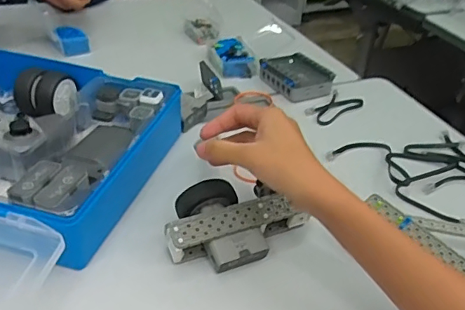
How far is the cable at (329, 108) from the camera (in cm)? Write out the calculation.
Edge pixels: (316, 122), (361, 98)
Physical size ≈ 7.7 cm
Size in pixels = sqrt((361 - 316)^2 + (122 - 98)^2) = 51 px
Focal length ≈ 490 px
Distance from the camera = focal length * physical size / size in pixels = 490 * 7.7 / 51 = 74.0 cm
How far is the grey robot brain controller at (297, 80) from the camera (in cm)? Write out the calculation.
Edge pixels: (260, 59), (324, 96)
Physical size ≈ 11.6 cm
Size in pixels = sqrt((324 - 260)^2 + (96 - 59)^2) = 74 px
Distance from the camera = focal length * physical size / size in pixels = 490 * 11.6 / 74 = 76.8 cm
